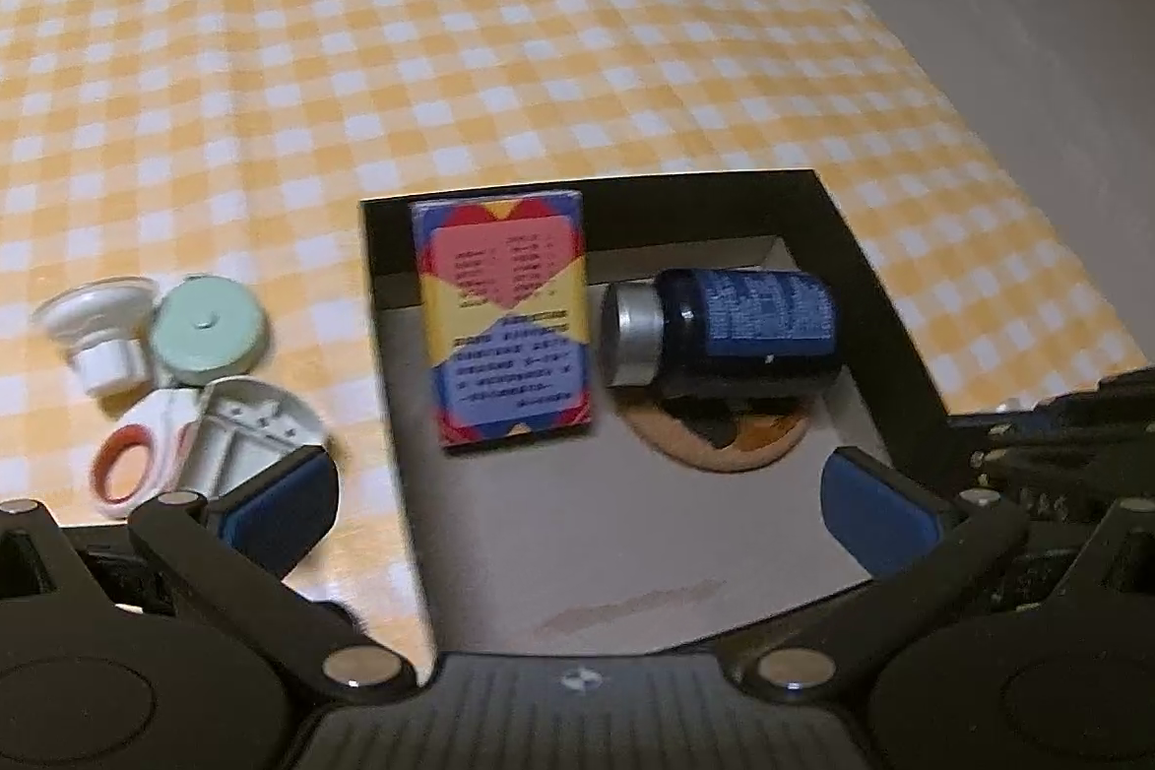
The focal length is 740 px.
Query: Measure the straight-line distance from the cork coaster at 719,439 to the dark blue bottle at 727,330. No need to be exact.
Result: 5 centimetres
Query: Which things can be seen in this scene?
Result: There is an open box, a colourful patterned carton, a dark bottle, a round brownish item, a mint disc, a white suction cup-like item, a white divided piece and a white and orange handled item on a checkered cloth.
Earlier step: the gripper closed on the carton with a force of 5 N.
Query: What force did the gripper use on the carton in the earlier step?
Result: It used a force of 5 N.
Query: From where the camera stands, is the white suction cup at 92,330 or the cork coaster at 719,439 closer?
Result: the white suction cup
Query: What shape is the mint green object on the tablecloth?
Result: It is round, like a thick disc.
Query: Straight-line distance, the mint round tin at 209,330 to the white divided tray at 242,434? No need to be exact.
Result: 5 centimetres
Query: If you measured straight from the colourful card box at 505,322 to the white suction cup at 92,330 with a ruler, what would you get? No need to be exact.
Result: 16 centimetres
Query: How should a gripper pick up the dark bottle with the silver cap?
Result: Grip across its body, gently.
